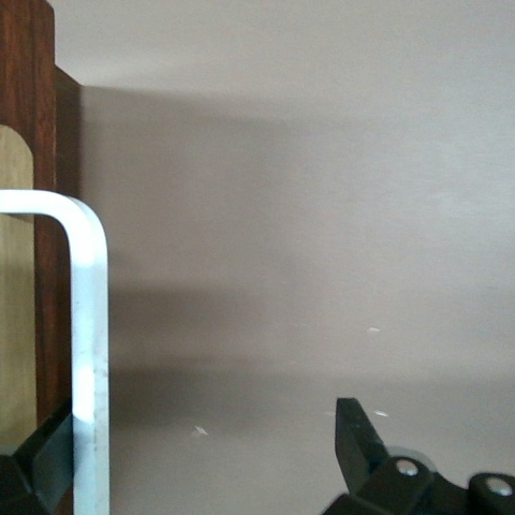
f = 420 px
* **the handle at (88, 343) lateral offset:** left 4 cm
